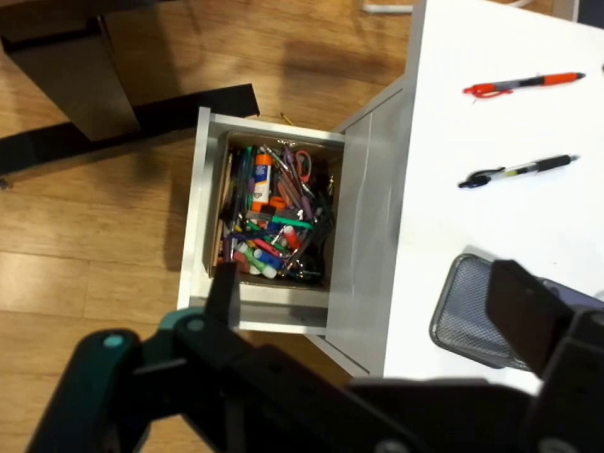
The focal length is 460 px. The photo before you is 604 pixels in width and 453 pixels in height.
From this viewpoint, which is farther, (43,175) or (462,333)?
(43,175)

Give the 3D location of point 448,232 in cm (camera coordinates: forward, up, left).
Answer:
(47.6, -0.6, -14.8)

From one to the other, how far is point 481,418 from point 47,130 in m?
1.090

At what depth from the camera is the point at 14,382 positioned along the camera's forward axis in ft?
3.528

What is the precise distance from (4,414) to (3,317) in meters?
0.232

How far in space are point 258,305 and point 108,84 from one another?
418mm

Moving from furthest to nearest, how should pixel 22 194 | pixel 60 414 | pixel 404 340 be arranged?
1. pixel 22 194
2. pixel 404 340
3. pixel 60 414

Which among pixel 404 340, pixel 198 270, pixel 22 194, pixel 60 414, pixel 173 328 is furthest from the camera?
pixel 22 194

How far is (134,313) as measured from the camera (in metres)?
1.142

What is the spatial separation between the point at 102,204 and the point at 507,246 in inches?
37.91

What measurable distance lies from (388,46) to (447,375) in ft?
3.597

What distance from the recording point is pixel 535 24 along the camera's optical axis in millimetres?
503

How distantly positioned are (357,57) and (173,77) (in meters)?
0.514

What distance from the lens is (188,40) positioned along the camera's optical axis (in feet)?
3.889

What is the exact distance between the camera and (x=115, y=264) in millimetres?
1135

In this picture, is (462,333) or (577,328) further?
(462,333)

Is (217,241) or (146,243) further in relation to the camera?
(146,243)

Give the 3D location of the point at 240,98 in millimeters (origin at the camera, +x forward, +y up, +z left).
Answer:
(1081, 302, 147)

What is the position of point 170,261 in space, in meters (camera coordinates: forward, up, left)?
(1.167, -0.090, 0.339)

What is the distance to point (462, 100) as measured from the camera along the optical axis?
0.483 metres

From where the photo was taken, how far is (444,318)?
472mm

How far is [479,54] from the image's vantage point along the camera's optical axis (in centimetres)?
48.9

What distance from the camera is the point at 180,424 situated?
1.136 metres
